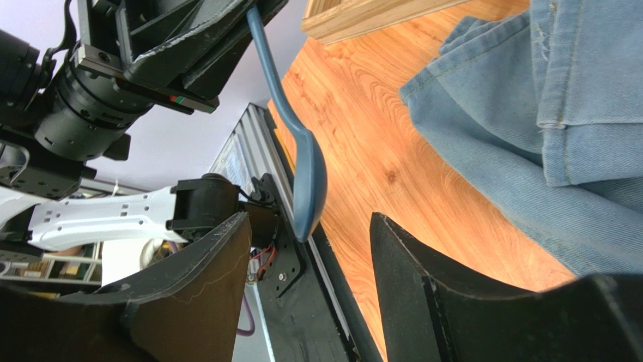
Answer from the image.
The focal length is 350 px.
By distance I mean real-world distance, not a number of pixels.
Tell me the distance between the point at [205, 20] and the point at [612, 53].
Roughly 10.2 inches.
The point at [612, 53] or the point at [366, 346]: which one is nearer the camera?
The point at [612, 53] is nearer.
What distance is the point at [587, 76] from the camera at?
It's roughly 9.3 inches from the lens.
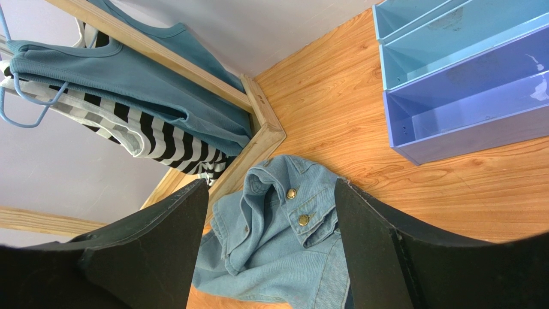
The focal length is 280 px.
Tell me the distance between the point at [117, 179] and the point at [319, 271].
Roughly 29.9 inches.
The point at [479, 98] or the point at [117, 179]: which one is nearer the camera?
The point at [479, 98] is nearer.
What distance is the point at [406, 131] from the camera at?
It's roughly 13.4 inches from the lens.
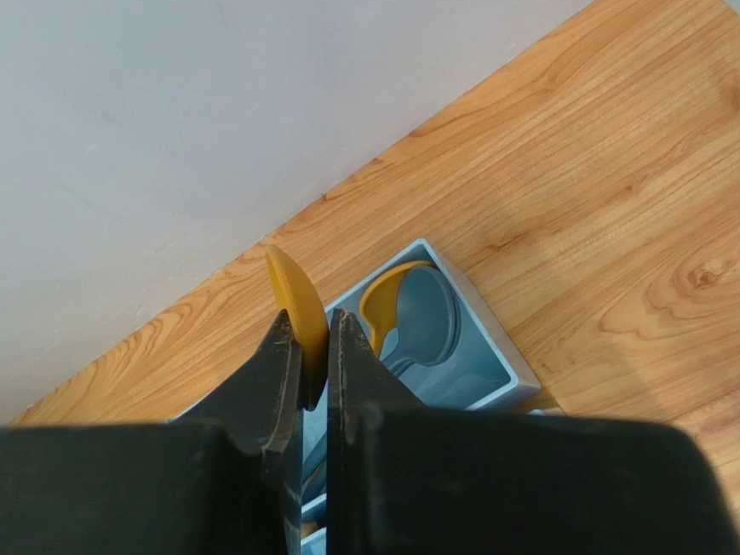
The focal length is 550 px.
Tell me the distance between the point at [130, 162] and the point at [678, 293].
Roughly 10.4 inches.
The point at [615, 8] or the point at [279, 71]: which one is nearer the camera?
The point at [279, 71] is nearer.
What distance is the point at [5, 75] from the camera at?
It's roughly 7.0 inches from the lens.
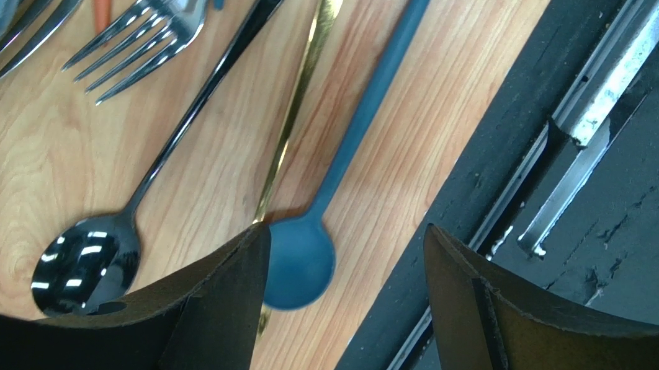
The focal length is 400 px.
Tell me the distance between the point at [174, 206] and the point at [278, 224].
Roughly 1.9 inches.
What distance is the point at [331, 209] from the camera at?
It's roughly 7.5 inches from the lens.
